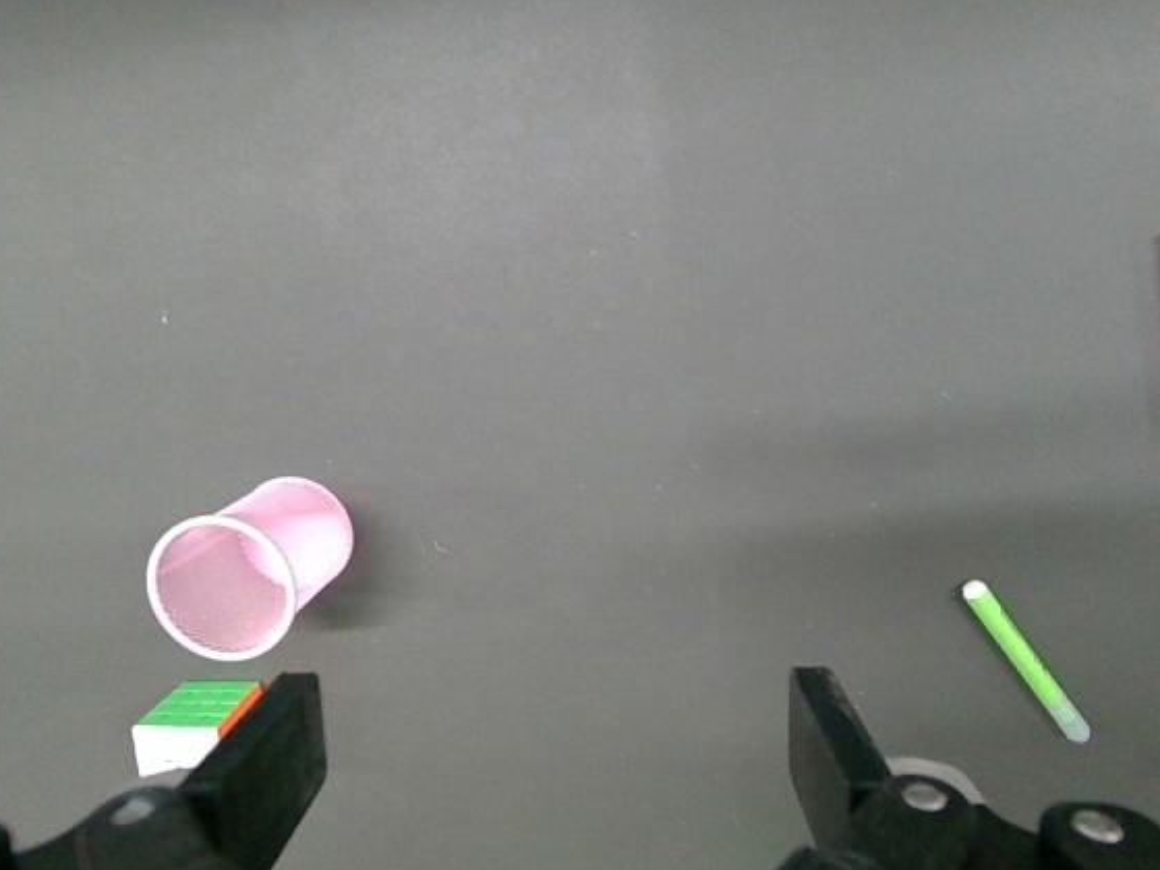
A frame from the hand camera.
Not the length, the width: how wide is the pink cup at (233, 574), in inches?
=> I'd say 3.2 inches.
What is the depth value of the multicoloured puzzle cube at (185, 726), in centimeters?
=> It's roughly 53.6 centimeters from the lens.
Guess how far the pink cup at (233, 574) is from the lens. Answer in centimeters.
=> It's roughly 52.1 centimeters from the lens.
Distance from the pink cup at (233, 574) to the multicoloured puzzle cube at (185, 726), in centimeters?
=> I'd say 11.4 centimeters.
